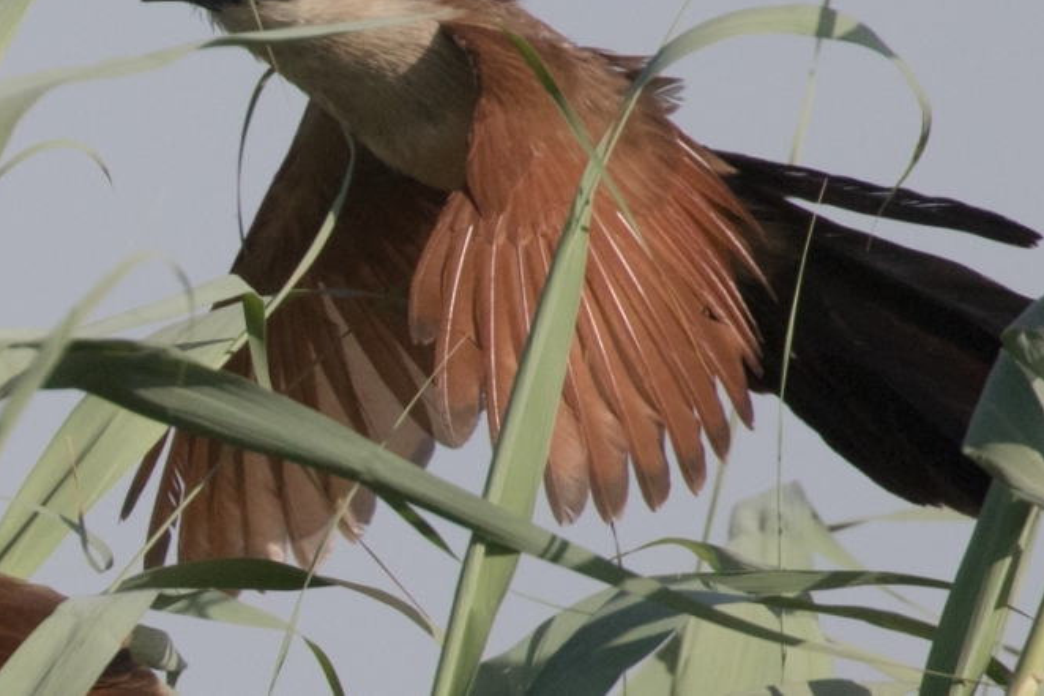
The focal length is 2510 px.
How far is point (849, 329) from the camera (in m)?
0.872
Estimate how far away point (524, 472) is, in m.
0.529
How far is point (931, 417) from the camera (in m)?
0.841
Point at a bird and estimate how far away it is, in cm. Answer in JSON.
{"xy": [492, 253], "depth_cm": 81.1}
